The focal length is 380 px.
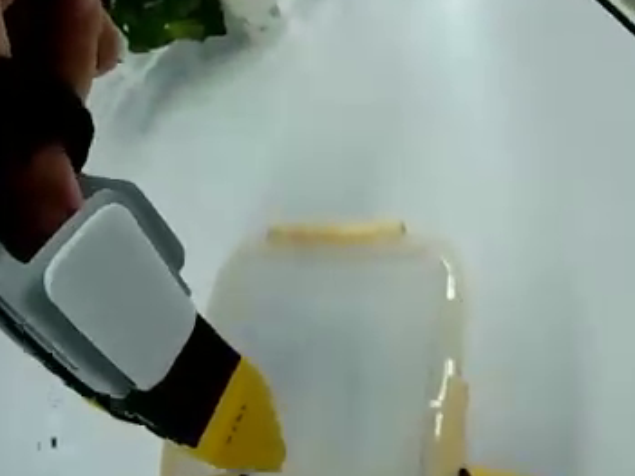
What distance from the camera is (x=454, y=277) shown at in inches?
8.12

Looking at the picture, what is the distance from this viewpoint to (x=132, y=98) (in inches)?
22.85

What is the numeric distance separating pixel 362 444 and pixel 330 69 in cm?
34.5

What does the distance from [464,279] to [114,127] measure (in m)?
0.565

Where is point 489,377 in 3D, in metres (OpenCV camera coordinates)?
(0.086, 0.068, 0.170)

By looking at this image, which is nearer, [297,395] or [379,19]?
[297,395]

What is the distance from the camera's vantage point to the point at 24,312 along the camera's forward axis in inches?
1.76

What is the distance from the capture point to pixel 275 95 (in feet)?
1.255

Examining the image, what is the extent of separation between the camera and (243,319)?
0.804ft

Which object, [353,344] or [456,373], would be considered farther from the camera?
[353,344]

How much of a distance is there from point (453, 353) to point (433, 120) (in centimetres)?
18.2

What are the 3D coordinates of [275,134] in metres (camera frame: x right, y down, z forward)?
(-0.038, -0.094, 0.341)

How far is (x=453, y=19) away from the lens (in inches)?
14.37

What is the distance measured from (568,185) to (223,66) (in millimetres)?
450

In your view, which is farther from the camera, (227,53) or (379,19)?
(227,53)

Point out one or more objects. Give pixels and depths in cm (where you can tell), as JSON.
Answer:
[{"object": "white worktop", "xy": [614, 223], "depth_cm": 18.4}, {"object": "end latch", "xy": [337, 230], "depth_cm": 25.5}, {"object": "clear container", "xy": [339, 422]}]

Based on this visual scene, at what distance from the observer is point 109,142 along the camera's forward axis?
0.514m

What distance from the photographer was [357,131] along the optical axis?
0.996ft
